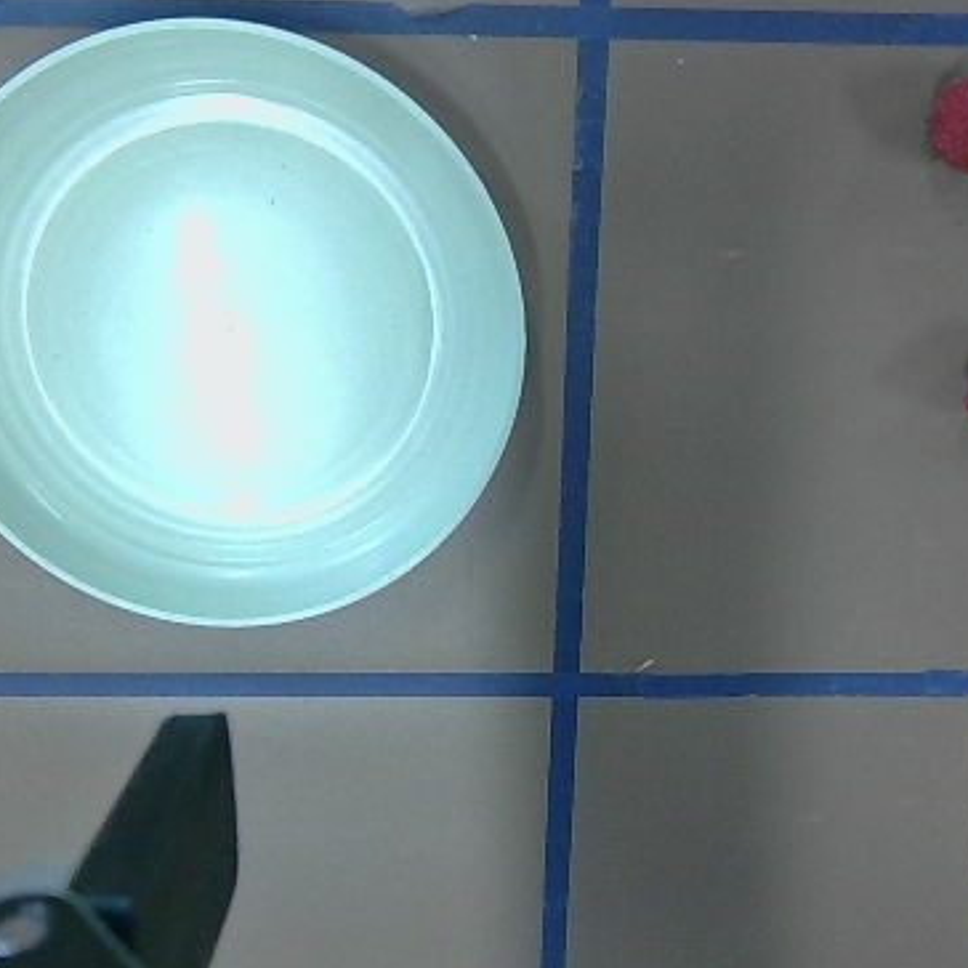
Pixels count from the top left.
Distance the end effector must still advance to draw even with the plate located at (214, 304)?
0.260 meters.
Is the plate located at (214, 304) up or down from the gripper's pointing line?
Up.
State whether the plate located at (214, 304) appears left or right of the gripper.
Left.
